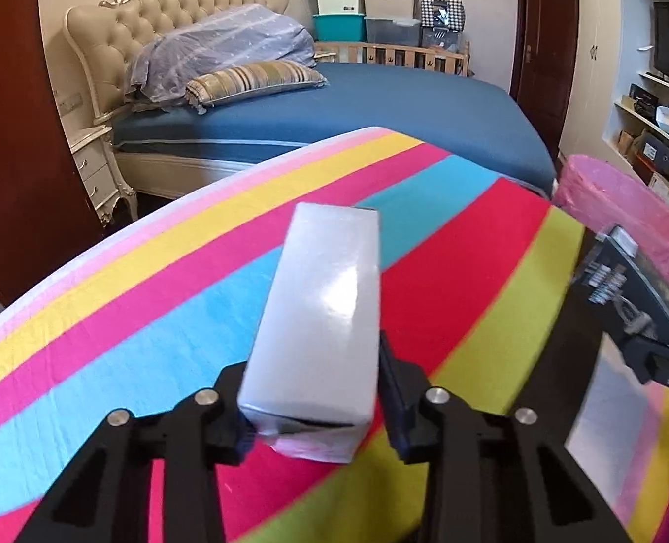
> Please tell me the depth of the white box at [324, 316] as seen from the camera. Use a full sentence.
The camera sees the white box at [324, 316] at a depth of 0.088 metres.
